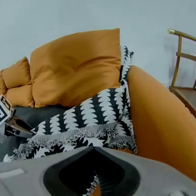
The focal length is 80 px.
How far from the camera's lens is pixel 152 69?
47.7cm

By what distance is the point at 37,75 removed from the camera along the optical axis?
36.5cm

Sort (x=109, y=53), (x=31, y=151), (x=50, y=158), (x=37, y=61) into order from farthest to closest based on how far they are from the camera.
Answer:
(x=37, y=61)
(x=109, y=53)
(x=31, y=151)
(x=50, y=158)

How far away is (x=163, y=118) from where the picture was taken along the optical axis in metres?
0.125

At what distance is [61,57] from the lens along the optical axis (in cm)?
31.7

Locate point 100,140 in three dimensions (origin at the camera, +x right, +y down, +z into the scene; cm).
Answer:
(0.6, 11.5, 19.9)

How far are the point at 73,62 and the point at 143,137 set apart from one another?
36.1 cm

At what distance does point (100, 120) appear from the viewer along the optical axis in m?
0.243

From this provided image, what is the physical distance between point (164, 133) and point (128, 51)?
0.435m

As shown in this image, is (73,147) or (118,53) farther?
(118,53)

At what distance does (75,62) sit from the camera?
31.7 cm

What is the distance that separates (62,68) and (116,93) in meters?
0.253

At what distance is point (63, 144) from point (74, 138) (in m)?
0.038

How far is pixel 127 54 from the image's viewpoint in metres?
0.390

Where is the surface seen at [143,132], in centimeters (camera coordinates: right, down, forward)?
(11.9, 8.6, 18.0)

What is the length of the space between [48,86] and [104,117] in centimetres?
31.2

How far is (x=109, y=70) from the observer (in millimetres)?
306

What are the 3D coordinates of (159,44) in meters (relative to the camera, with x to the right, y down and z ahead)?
(0.374, -0.342, 0.383)

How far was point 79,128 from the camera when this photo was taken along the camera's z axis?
242 millimetres

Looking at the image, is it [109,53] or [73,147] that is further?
[109,53]

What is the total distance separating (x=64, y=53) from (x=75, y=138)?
0.339m

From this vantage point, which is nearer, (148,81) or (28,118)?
(148,81)

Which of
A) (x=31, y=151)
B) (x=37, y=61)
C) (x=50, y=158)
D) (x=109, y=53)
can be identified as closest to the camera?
(x=50, y=158)
